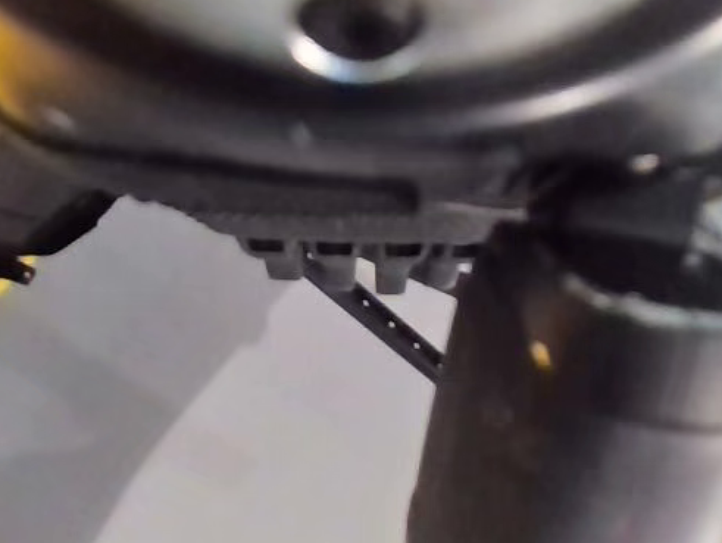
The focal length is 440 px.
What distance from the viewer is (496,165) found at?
0.055 meters

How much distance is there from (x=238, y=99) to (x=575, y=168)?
0.041m

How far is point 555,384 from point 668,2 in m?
0.041

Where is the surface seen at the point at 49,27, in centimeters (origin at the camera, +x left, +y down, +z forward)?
(3.3, -2.5, 5.0)

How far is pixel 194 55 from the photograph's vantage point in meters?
0.053

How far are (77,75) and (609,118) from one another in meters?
0.059

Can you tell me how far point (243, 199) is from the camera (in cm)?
6.5

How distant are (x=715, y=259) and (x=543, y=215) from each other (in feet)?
0.067

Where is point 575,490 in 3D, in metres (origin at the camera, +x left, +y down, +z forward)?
(-0.024, 0.024, 0.046)

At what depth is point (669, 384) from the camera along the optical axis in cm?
4.5

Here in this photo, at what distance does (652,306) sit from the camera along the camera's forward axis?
0.047 meters

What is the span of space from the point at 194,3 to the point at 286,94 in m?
0.012

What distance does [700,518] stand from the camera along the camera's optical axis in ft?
0.151

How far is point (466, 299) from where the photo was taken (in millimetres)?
62

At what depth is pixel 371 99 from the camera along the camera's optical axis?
54mm

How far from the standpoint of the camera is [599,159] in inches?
2.18

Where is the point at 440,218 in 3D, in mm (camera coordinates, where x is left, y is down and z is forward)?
(-12, -7, 65)
